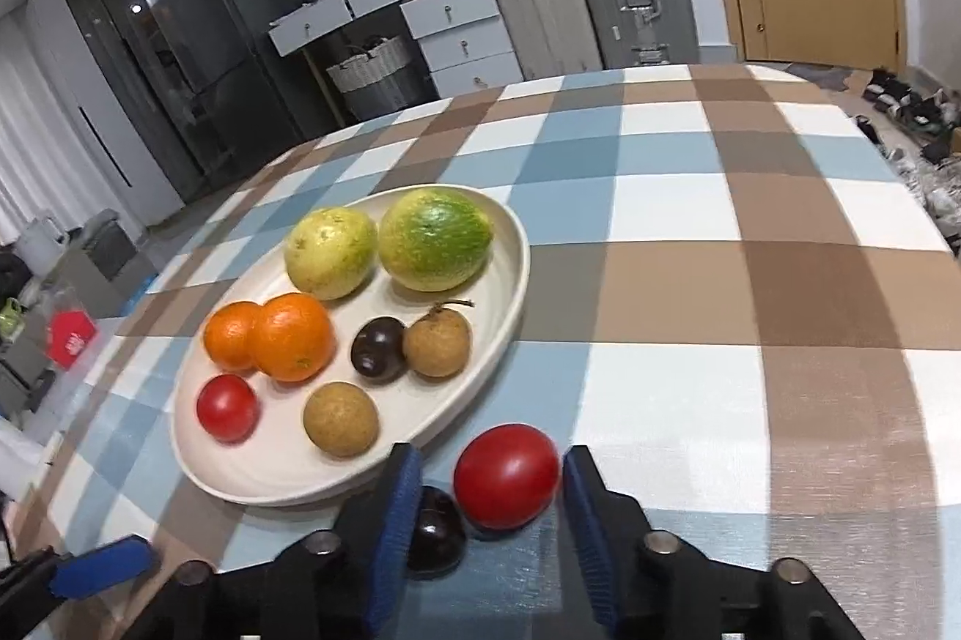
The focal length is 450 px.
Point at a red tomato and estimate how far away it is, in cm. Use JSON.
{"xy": [506, 475], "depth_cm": 12.0}
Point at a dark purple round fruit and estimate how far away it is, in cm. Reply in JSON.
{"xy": [377, 349], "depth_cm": 17.3}
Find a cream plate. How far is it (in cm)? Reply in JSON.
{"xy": [275, 465], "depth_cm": 17.5}
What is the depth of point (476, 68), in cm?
146.4
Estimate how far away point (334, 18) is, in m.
1.33
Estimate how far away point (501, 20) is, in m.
1.28
